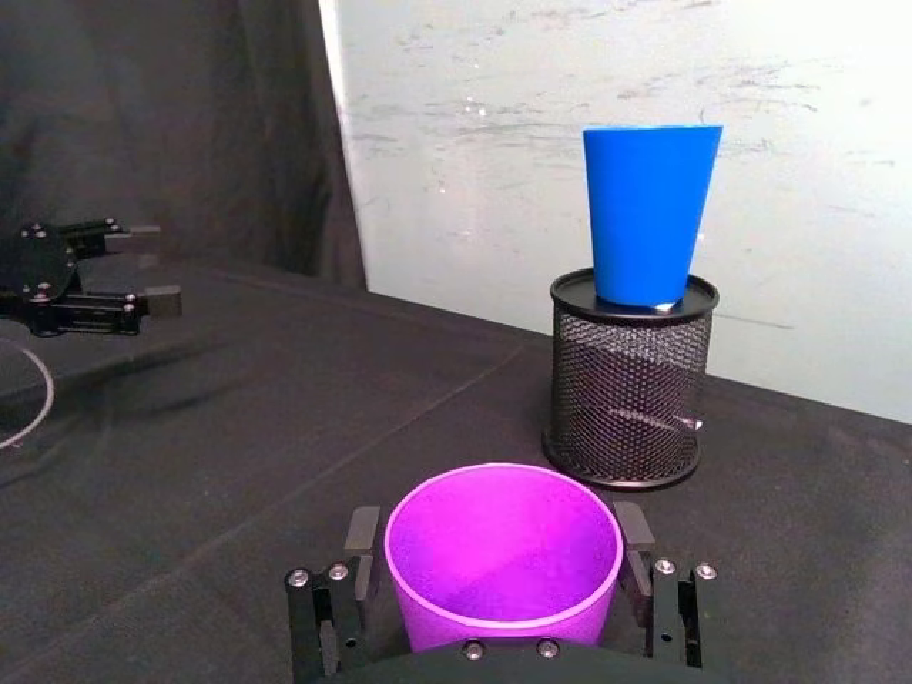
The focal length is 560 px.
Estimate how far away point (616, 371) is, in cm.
27.1
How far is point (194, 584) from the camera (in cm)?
24.4
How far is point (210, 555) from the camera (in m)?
0.260
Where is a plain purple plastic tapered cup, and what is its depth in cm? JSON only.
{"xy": [502, 577], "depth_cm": 17.1}
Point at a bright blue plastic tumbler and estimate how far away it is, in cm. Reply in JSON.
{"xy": [650, 215], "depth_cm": 25.2}
